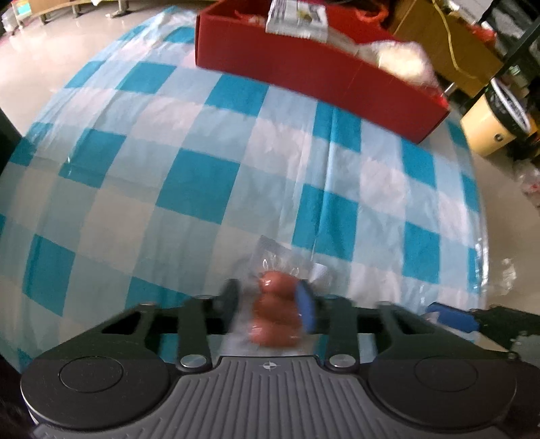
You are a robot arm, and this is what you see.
From where the picture was taken, the spot at (275, 297) is about 15.2 centimeters away.
From the viewpoint of this photo, the spot at (439, 79) is 84.8 centimeters away.
Measured from the camera, the spot at (365, 253) is 20.3 centimeters away.
The camera sees the spot at (224, 200) at a depth of 19.1 centimeters.
The estimated depth of the spot at (234, 136) from the camera is 21.1 centimeters.
Relative to the camera, the spot at (454, 115) sits at a depth of 32.9 centimeters.
The spot at (269, 29) is at a depth of 17.8 centimeters.
